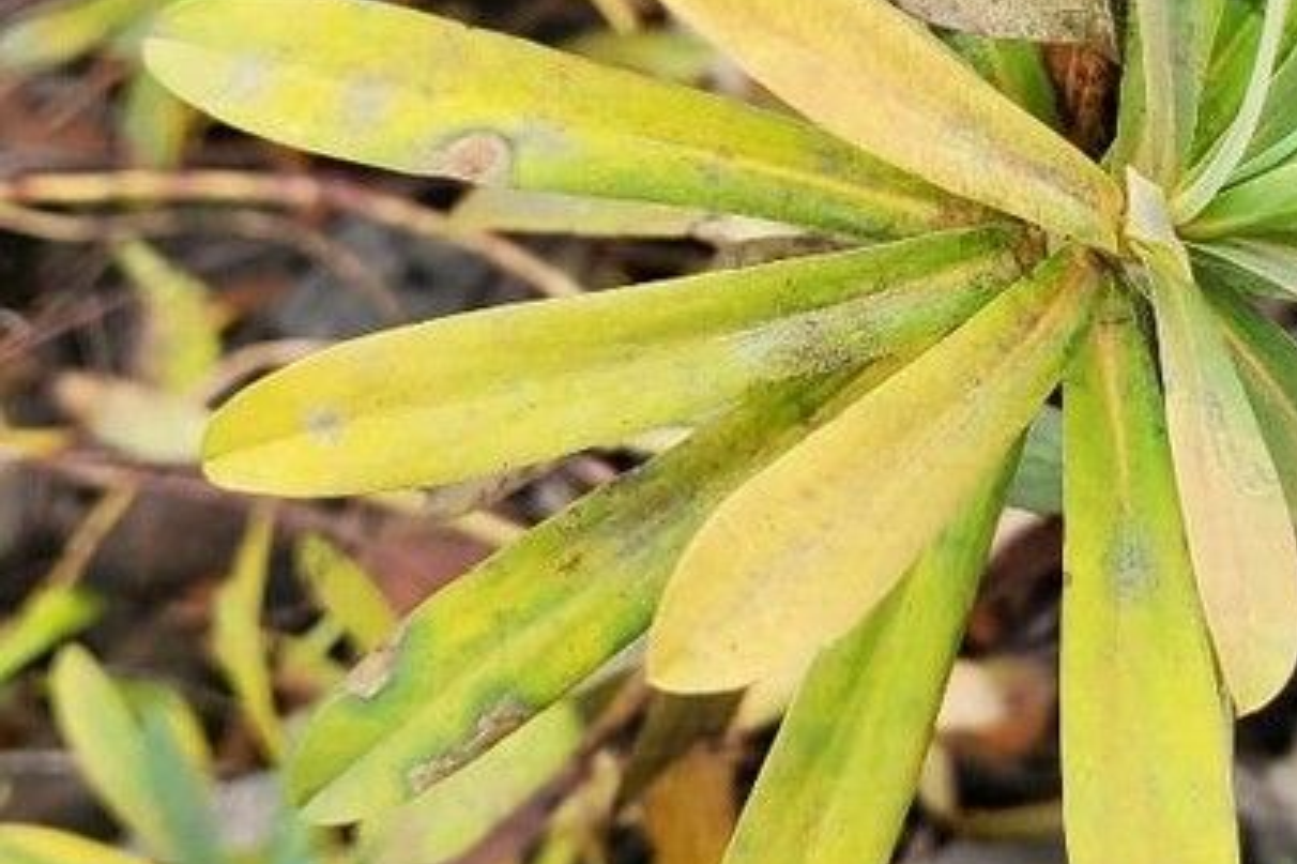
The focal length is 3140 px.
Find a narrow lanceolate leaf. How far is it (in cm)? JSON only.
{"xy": [589, 364], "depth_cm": 26.6}
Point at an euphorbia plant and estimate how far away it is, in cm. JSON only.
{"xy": [983, 264], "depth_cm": 27.7}
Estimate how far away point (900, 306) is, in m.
0.272
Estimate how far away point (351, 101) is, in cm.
26.0
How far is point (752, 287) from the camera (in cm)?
27.0
